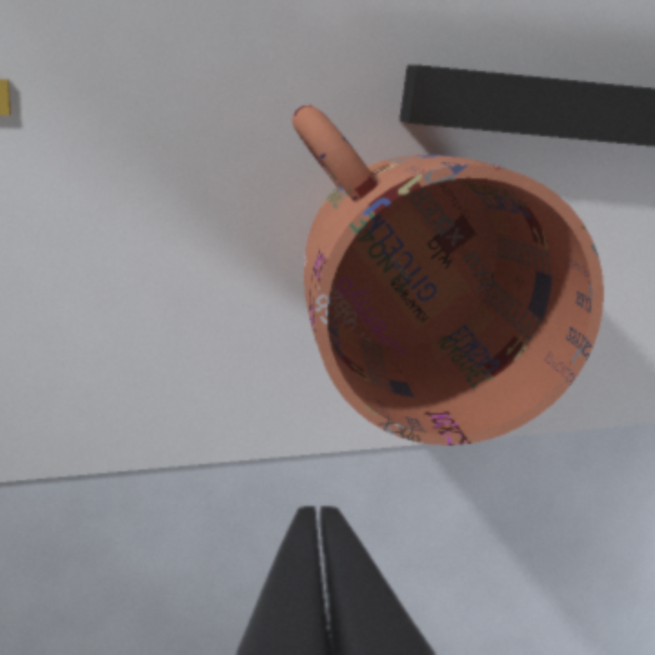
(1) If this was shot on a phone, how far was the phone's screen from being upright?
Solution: About 71 degrees.
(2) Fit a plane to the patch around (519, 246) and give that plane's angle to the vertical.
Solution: About 5 degrees.
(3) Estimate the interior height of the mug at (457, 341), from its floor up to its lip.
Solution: About 0.08 m.
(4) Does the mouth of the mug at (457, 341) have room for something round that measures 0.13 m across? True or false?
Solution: False.
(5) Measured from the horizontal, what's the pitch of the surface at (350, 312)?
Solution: About 0 degrees.
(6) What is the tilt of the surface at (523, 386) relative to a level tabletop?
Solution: About 89 degrees.
